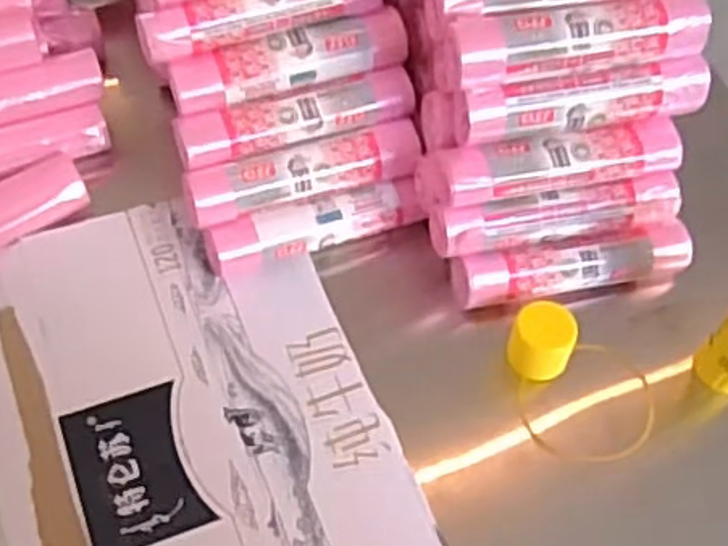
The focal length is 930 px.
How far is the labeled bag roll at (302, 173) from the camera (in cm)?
46.6
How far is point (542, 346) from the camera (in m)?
0.440
